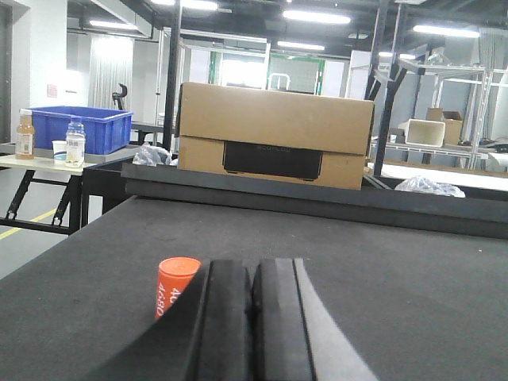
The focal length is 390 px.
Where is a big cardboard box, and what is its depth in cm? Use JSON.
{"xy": [236, 131], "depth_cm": 93.0}
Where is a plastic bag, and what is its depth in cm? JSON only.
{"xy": [418, 184], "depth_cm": 163.3}
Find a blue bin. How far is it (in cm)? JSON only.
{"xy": [106, 126], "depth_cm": 154.2}
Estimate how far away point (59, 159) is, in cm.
144.7
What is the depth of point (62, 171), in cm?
136.0
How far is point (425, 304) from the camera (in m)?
0.543
